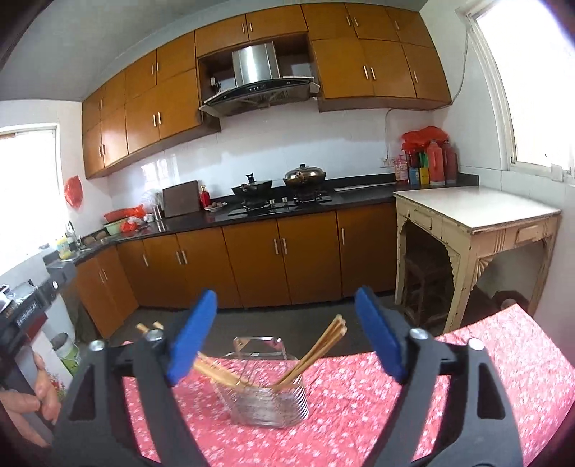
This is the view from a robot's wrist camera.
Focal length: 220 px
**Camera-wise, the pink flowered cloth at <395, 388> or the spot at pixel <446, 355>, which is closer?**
the spot at pixel <446, 355>

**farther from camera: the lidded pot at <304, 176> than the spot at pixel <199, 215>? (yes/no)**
no

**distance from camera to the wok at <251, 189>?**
roughly 1.47m

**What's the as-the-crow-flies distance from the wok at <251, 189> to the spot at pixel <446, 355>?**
roughly 1.48m

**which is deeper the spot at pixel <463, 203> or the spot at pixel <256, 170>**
the spot at pixel <256, 170>

